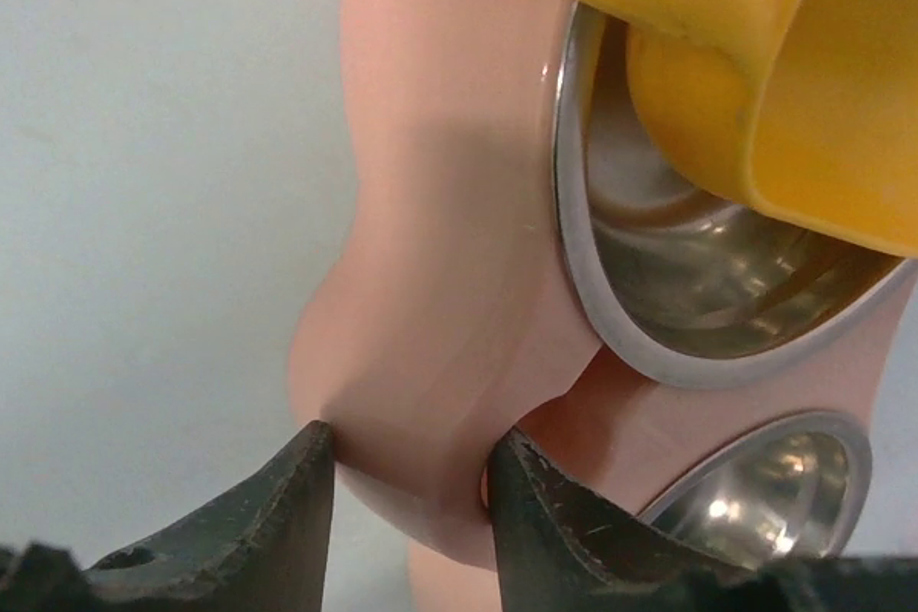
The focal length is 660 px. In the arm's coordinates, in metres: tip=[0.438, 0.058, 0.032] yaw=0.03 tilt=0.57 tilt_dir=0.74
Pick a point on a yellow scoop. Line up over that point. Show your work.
Yellow scoop: pixel (880, 148)
Going straight down, the gripper lands at: (406, 431)
Error right in the picture ≈ 0.094 m
Error up in the picture ≈ 0.058 m
Picture right, in the arm's axes = (cos(yaw), sin(yaw)) = (cos(0.03), sin(0.03)) = (1.000, 0.030)
Picture up, in the arm's axes = (-sin(yaw), cos(yaw)) = (-0.030, 1.000)
Move = error right × picture right + error up × picture up = 0.094 × (1.000, 0.030) + 0.058 × (-0.030, 1.000) = (0.092, 0.061) m
Target = tip + move = (0.438, 0.058) + (0.092, 0.061) = (0.530, 0.119) m
Distance to move = √(0.092² + 0.061²) = 0.110 m
Lined up before the move (within 0.02 m)? 0.110 ≥ 0.02, so no
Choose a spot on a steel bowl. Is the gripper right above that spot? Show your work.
Steel bowl: pixel (718, 290)
Going straight down, the gripper lands at: (406, 431)
Error right in the picture ≈ 0.075 m
Error up in the picture ≈ 0.025 m
Picture right, in the arm's axes = (cos(yaw), sin(yaw)) = (cos(0.03), sin(0.03)) = (1.000, 0.030)
Picture up, in the arm's axes = (-sin(yaw), cos(yaw)) = (-0.030, 1.000)
Move = error right × picture right + error up × picture up = 0.075 × (1.000, 0.030) + 0.025 × (-0.030, 1.000) = (0.074, 0.027) m
Target = tip + move = (0.438, 0.058) + (0.074, 0.027) = (0.512, 0.085) m
Distance to move = √(0.074² + 0.027²) = 0.079 m
Lined up (within 0.02 m)? 0.079 ≥ 0.02, so no
